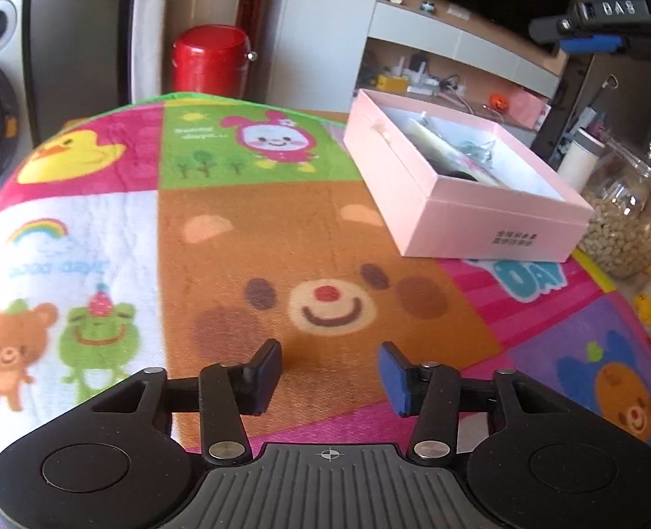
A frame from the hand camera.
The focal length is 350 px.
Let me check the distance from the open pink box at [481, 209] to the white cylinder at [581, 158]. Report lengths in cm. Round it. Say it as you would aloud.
Forty-nine centimetres

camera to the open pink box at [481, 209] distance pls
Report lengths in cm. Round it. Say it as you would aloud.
Twenty-three centimetres

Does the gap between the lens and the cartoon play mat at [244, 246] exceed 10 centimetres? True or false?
True

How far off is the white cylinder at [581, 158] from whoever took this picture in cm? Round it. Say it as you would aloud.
Fifty-one centimetres

